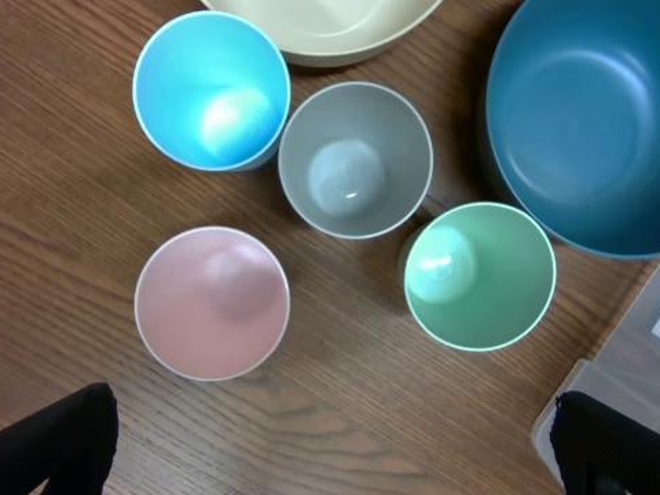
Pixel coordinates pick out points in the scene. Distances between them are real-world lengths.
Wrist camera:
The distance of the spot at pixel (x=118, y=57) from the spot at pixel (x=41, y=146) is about 79 millimeters.
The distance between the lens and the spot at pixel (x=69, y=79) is 299 millimeters.
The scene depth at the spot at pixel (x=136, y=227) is 303 millimeters.
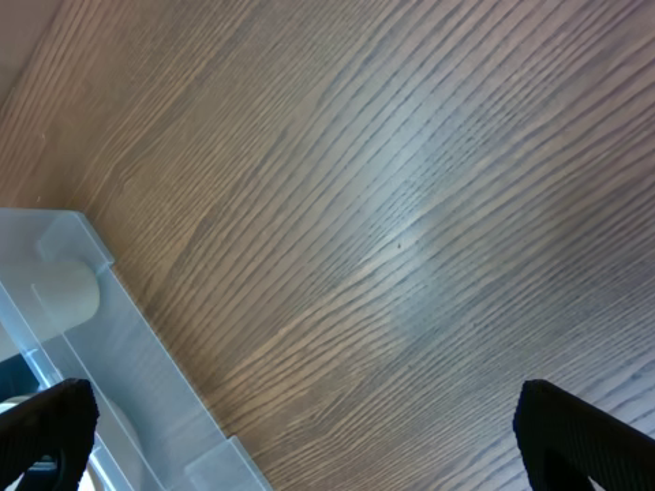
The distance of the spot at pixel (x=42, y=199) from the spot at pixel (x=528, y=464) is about 497 millimeters.
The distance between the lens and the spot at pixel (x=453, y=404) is 340 millimeters.
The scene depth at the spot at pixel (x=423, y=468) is 354 millimeters.
